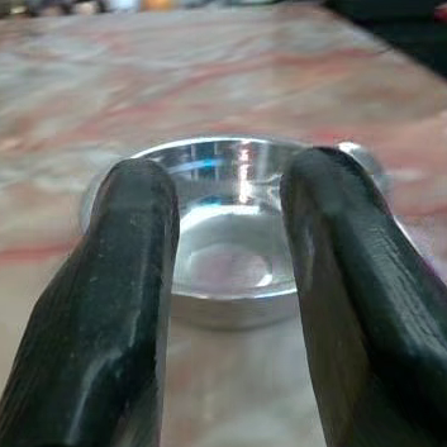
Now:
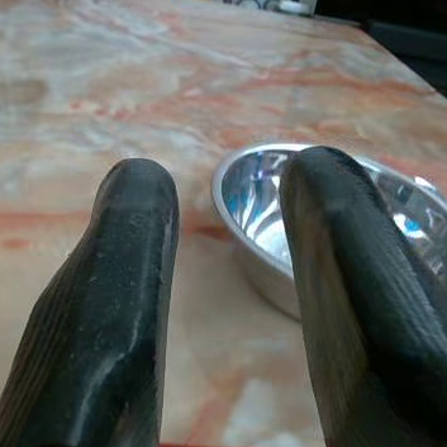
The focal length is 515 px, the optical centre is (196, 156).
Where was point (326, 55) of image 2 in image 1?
[270, 38]
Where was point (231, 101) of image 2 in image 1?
[160, 107]
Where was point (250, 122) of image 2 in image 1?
[177, 123]
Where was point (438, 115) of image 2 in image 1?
[387, 73]
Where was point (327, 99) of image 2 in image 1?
[266, 82]
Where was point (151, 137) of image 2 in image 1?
[67, 161]
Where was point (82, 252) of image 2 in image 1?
on the gripper
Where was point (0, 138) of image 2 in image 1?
out of view
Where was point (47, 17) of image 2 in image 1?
out of view
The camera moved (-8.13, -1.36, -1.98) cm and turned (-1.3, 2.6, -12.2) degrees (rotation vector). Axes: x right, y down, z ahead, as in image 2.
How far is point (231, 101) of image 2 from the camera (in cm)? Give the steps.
Match in image 1: (160, 107)
Lens distortion: small
Without the rotation = (160, 107) rotated by (1.3, -2.6, 12.2) degrees = (149, 86)
Shift in x = 149 − 231 = -82 px
Pixels from centre = 149 − 196 = -47 px
Depth = (focal length × move right − pixels from centre × move ahead) ÷ shift = (515 × (-8.13) − (-47) × (-1.98)) ÷ (-82) = (-4186.95 − 93.06) ÷ (-82) = -4280.01 ÷ (-82) = 52.2 cm
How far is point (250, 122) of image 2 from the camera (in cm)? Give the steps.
Match in image 1: (177, 123)
Lens distortion: small
Without the rotation = (177, 123) rotated by (1.3, -2.6, 12.2) degrees = (162, 105)
Shift in x = 162 − 250 = -88 px
Pixels from centre = 162 − 196 = -34 px
Depth = (focal length × move right − pixels from centre × move ahead) ÷ shift = (515 × (-8.13) − (-34) × (-1.98)) ÷ (-88) = (-4186.95 − 67.32) ÷ (-88) = -4254.27 ÷ (-88) = 48.3 cm
